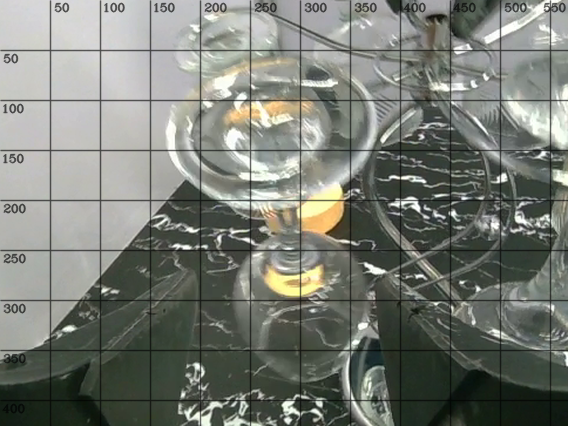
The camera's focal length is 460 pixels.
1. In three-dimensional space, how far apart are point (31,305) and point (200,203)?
0.268 m
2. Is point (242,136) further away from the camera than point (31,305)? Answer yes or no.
no
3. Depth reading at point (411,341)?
0.108 m
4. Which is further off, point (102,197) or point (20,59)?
point (102,197)
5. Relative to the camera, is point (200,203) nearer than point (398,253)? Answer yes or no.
no
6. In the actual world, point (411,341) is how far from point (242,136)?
0.088 m
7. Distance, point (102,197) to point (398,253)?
0.385 m
